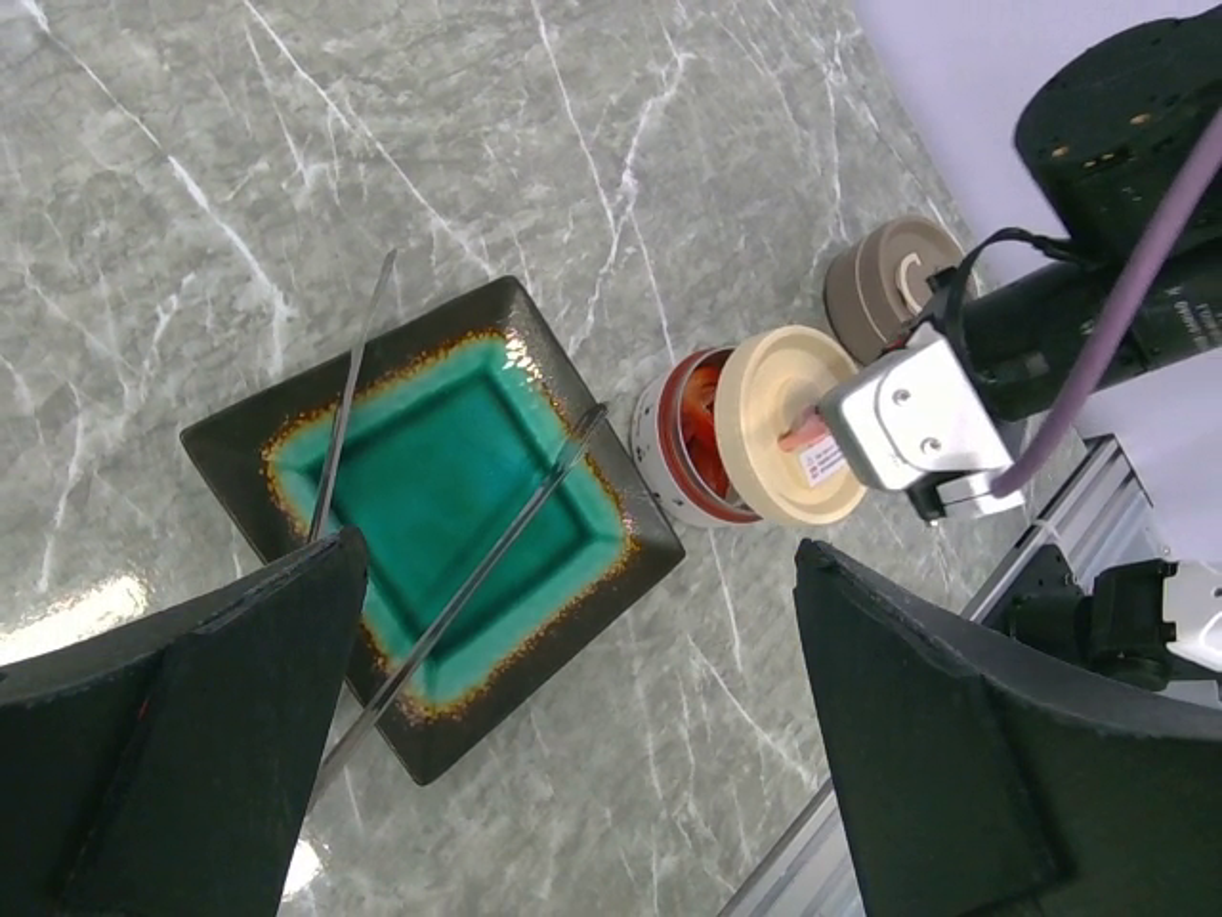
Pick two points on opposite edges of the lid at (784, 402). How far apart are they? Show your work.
Real size ≈ 10.8 cm
Opposite edges: (779, 329), (794, 522)
Size in pixels = √((794 - 779)² + (522 - 329)²) = 194 px
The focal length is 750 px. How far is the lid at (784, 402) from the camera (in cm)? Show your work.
Distance from the camera = focal length · real size / size in pixels = 750 · 10.8 / 194 = 41.8 cm
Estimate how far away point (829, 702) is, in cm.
12.6
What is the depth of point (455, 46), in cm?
49.2
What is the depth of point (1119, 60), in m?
0.23
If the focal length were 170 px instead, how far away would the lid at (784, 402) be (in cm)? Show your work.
Distance from the camera = focal length · real size / size in pixels = 170 · 10.8 / 194 = 9.5 cm
